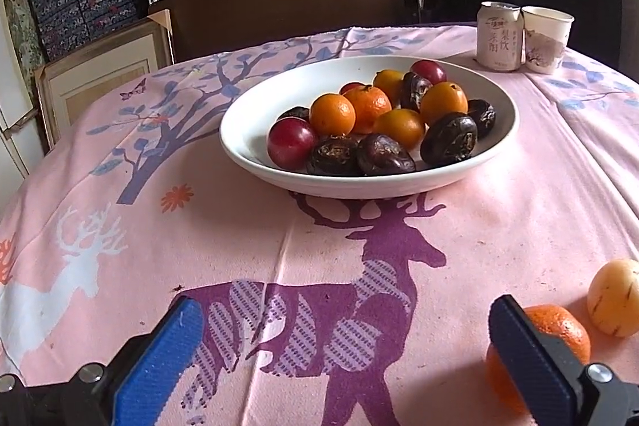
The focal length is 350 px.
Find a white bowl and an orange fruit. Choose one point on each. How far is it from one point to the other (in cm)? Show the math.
White bowl: pixel (256, 110), depth ≈ 33.1 cm
Orange fruit: pixel (332, 115), depth ≈ 25.4 cm
Gap in the image plane ≈ 8.2 cm
Depth gap = 33.1 - 25.4 = 7.7 cm
Total distance = sqrt(gap in the image plane^2 + depth gap^2) = sqrt(8.2^2 + 7.7^2) = 11.2 cm
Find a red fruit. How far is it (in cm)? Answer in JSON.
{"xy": [291, 138], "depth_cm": 24.5}
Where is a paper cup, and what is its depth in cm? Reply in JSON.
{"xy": [548, 27], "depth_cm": 35.4}
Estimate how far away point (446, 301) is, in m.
0.175
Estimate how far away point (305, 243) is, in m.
0.220
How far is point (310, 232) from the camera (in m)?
0.226
